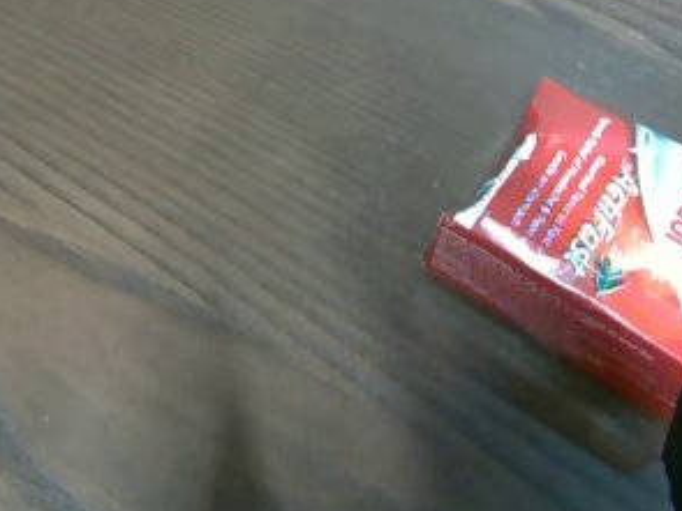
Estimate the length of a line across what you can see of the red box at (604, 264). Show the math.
True span ≈ 6.9 cm
Endpoints: (561, 354), (665, 140)
Apparent span = √((665 − 561)² + (354 − 140)²) = 238 px
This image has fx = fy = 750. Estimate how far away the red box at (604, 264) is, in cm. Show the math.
Depth = focal length × true span / apparent span = 750 × 6.9 / 238 = 21.7 cm
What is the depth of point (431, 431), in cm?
20.6
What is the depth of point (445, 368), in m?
0.217
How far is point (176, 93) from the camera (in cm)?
28.1
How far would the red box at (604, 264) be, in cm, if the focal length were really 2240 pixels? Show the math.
Depth = focal length × true span / apparent span = 2240 × 6.9 / 238 = 64.9 cm
